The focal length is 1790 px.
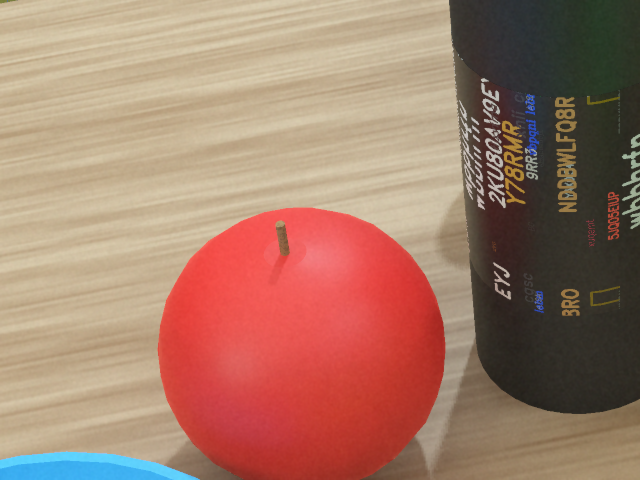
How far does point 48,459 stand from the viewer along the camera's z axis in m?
0.472

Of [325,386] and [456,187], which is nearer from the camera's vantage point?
[325,386]

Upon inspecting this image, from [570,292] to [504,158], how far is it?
4.6 cm

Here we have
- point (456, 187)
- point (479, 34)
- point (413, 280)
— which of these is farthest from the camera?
point (456, 187)

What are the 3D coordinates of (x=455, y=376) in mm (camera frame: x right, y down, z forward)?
(40, 40, 525)

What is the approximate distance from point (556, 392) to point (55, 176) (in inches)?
7.97

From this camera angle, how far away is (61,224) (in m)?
0.596

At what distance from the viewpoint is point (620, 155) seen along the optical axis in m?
0.446

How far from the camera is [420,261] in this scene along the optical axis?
56.3 centimetres

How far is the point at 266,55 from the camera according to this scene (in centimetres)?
65.2

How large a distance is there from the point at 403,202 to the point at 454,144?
0.107ft

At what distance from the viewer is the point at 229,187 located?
1.967ft

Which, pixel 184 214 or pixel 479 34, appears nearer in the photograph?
pixel 479 34

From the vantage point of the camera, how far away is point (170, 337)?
0.473 m

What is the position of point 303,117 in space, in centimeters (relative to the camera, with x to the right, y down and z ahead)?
(-0.6, -4.3, 62.3)

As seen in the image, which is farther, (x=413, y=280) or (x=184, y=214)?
(x=184, y=214)

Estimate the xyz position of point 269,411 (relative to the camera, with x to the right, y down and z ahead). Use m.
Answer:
(-0.013, 0.044, 0.455)

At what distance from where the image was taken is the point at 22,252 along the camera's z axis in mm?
588

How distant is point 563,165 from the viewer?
44.7 cm

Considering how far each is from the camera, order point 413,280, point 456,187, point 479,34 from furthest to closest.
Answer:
1. point 456,187
2. point 413,280
3. point 479,34

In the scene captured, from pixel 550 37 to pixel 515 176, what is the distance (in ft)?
0.154

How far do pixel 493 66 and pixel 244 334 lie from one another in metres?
0.092
